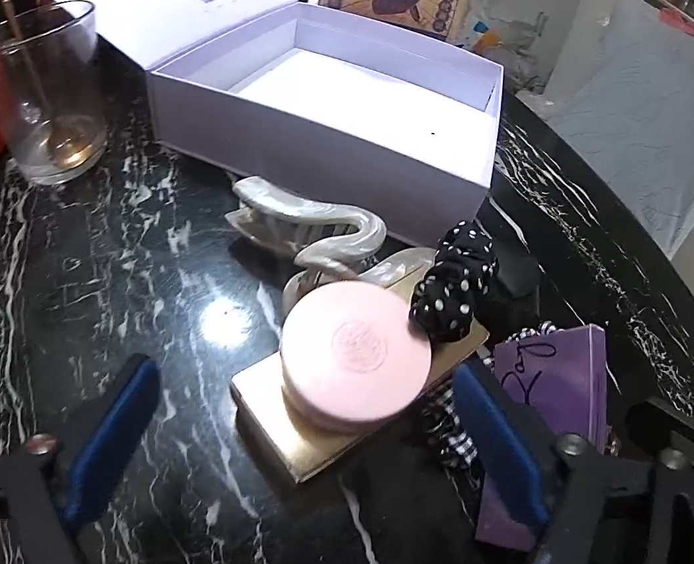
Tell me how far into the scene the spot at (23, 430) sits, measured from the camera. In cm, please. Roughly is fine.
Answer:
13
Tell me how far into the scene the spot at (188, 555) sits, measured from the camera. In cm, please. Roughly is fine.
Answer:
12
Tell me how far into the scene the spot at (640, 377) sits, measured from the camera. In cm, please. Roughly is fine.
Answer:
22
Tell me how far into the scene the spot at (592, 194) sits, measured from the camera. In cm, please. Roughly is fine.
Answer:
33
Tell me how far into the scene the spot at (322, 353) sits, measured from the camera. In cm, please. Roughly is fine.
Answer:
12
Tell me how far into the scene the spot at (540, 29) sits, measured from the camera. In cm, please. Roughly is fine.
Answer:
174
